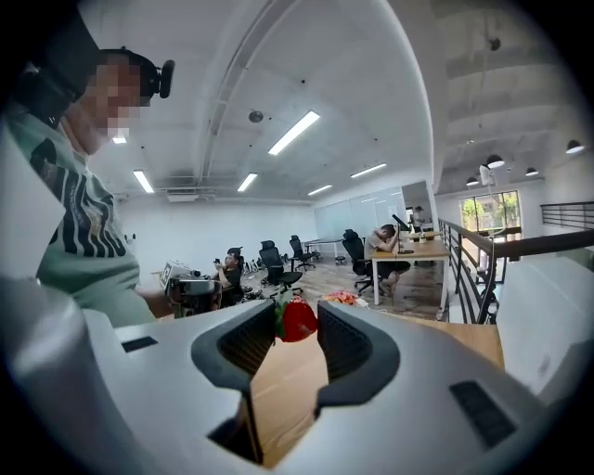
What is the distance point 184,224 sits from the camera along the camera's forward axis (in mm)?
3842

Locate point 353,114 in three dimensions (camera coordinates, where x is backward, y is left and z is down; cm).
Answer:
(-245.5, -120.0, -269.7)

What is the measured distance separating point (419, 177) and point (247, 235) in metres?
6.49

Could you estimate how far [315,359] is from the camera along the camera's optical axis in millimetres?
410

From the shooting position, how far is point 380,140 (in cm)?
346.6

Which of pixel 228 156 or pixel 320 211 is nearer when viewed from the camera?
pixel 228 156

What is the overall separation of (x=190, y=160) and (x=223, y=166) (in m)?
1.11

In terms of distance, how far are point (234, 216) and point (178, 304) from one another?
17.204ft

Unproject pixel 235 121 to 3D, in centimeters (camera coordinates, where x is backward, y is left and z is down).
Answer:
(-219.8, 129.2, -227.4)

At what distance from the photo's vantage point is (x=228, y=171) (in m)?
4.17

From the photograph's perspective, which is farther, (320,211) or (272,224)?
(320,211)

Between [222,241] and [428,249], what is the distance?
5419mm

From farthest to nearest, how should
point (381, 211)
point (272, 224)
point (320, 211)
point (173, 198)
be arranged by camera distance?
point (320, 211) → point (272, 224) → point (381, 211) → point (173, 198)

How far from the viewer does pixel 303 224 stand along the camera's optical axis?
6.83m

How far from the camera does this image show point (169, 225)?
353.8 cm

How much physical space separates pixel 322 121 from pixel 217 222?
4.47m

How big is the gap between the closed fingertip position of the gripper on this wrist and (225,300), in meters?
2.06

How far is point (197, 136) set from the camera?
205.2 cm

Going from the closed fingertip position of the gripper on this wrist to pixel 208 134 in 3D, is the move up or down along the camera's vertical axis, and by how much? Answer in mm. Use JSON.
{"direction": "up", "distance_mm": 1950}

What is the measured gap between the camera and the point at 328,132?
3.08 metres

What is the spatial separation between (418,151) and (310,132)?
3765 millimetres

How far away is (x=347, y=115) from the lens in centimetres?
249.7

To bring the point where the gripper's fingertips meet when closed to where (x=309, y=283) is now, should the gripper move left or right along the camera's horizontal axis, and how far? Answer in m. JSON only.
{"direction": "right", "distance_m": 0.238}

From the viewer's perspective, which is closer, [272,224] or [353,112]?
[353,112]

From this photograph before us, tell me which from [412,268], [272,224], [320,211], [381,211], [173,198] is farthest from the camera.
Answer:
[320,211]

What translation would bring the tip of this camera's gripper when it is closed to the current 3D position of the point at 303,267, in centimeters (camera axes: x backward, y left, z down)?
(-447.7, -14.8, 106.3)

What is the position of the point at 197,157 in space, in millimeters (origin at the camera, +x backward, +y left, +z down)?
(-2618, 2424, -1826)
